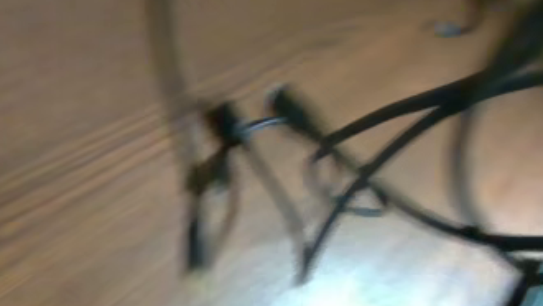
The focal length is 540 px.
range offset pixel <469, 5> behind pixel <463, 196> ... 16.3 cm.
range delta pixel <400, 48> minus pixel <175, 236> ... 23.7 cm.
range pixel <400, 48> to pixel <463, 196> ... 17.7 cm.
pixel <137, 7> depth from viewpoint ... 43.5 cm.
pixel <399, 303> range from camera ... 46.5 cm.
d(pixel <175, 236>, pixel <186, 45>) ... 16.4 cm.
